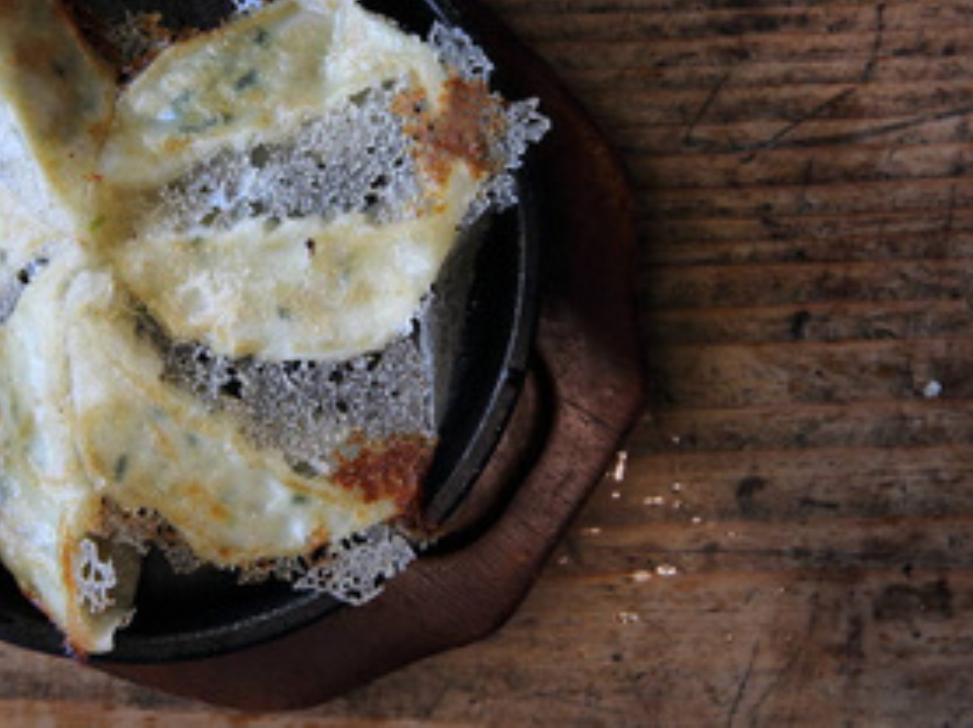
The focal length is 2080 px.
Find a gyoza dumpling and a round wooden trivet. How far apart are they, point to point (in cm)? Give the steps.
Gyoza dumpling: pixel (337, 180), depth ≈ 40.6 cm
Round wooden trivet: pixel (561, 162), depth ≈ 43.9 cm
Gap across the image ≈ 4.7 cm
Depth gap = 43.9 - 40.6 = 3.3 cm
Straight-line distance = sqrt(gap across the image^2 + depth gap^2) = sqrt(4.7^2 + 3.3^2) = 5.7 cm
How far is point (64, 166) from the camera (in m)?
0.401
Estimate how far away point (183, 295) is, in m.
0.403
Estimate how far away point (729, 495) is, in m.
0.456
